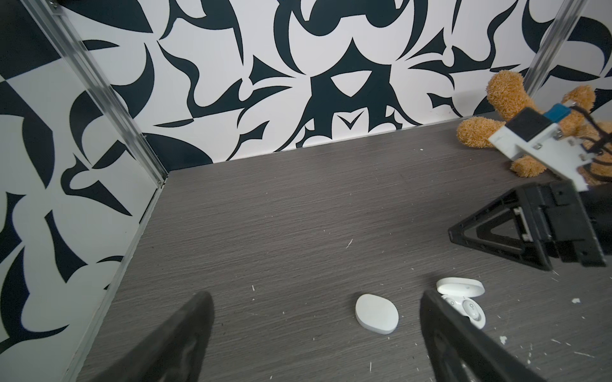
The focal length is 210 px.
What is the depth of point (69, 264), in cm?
38.3
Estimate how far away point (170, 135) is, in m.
0.60
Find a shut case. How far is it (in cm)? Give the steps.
Location: (375, 314)
Opposite edges: (355, 307), (398, 321)
Apparent size = √((398 - 355)² + (321 - 307)²) = 45 px
True size ≈ 6.0 cm
Distance from the camera = focal length × true size / apparent size = 210 × 6.0 / 45 = 28.0 cm
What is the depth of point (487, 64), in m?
0.66
